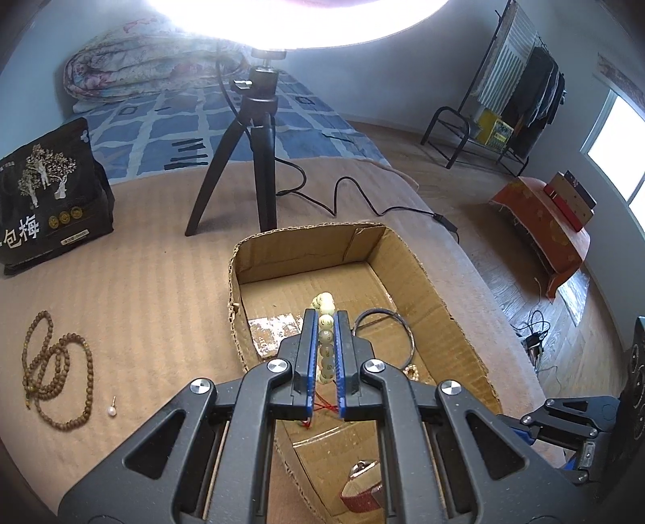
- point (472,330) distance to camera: 27.5 cm
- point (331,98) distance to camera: 137.8 cm
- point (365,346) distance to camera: 9.3 cm
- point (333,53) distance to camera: 112.0 cm
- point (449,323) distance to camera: 20.4 cm
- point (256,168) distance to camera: 20.2 cm
